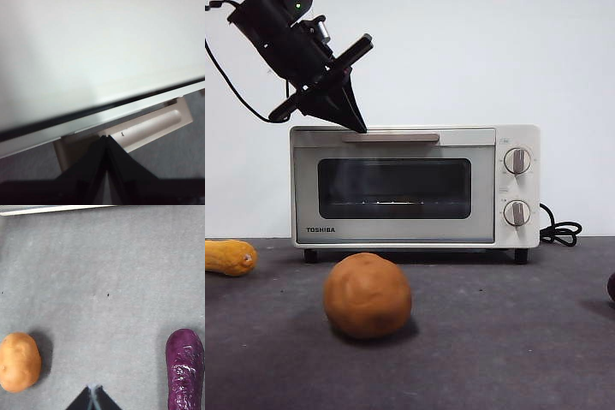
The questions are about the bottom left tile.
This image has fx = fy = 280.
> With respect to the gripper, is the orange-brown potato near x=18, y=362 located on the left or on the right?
left
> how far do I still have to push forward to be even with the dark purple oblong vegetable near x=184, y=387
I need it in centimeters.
15.4 centimeters
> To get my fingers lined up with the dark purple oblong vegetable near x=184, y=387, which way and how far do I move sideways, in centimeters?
right: 9.8 centimeters
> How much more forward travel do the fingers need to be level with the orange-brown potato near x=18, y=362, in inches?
9.6 inches
